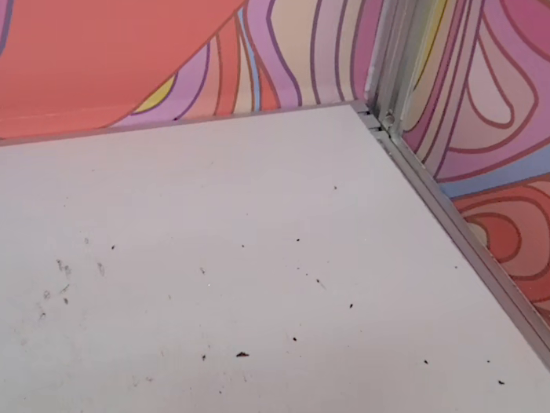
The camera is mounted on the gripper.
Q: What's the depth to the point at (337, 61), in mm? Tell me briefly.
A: Relative to the camera, the point at (337, 61) sits at a depth of 577mm.
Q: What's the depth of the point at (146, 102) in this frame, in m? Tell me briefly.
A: Looking through the camera, the point at (146, 102) is about 0.534m away.
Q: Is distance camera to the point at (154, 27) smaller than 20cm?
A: Nope
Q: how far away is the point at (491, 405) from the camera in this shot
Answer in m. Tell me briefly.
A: The camera is separated from the point at (491, 405) by 0.326m.
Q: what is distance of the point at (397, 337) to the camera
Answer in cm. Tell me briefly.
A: The distance between the lens and the point at (397, 337) is 35.8cm.
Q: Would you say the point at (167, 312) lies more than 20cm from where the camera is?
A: Yep
